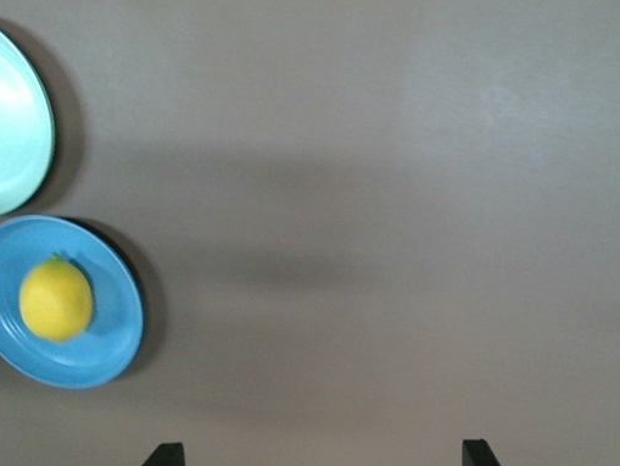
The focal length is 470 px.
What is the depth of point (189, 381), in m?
0.55
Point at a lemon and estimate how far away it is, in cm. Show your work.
Position in the image: (56, 298)
Endpoints: (31, 269), (79, 332)
Apparent size = √((79 − 31)² + (332 − 269)²) = 79 px
Actual size ≈ 7.9 cm
Depth = focal length × actual size / apparent size = 470 × 7.9 / 79 = 47.0 cm
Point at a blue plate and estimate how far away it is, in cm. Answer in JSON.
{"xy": [113, 347], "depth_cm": 53.4}
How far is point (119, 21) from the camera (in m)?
0.44
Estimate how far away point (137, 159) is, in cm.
47.9
